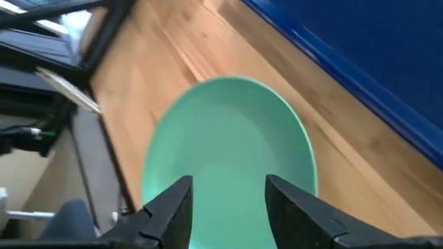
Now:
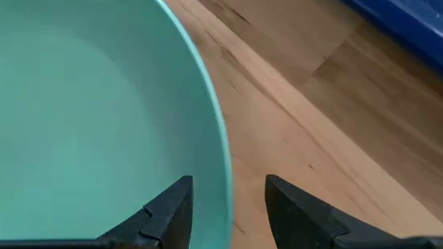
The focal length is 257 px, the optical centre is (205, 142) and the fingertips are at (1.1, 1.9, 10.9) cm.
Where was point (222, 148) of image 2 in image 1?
[313, 181]
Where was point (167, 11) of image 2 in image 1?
[287, 104]
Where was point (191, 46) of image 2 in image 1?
[300, 123]
